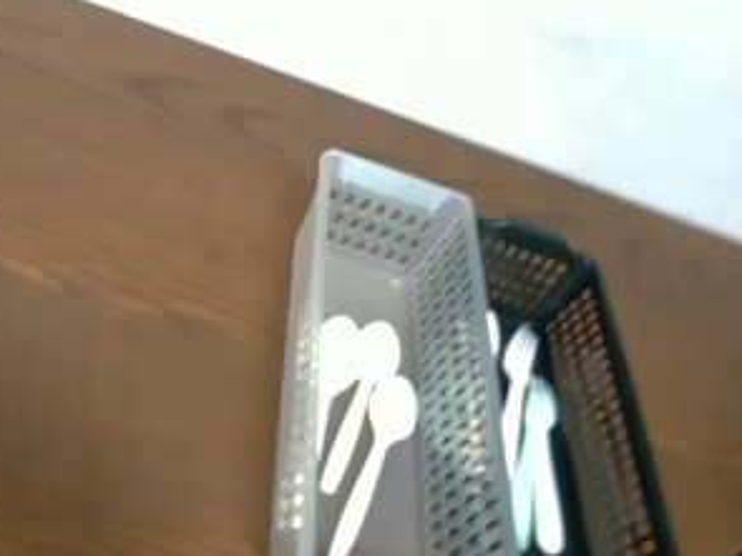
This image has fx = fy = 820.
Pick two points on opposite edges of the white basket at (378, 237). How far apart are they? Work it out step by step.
Actual size ≈ 13.6 cm
Opposite edges: (282, 391), (495, 408)
Size in the image = √((495 - 282)² + (408 - 391)²) = 214 px
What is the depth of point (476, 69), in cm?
80.0
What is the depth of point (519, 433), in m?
0.612
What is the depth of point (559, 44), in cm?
77.7
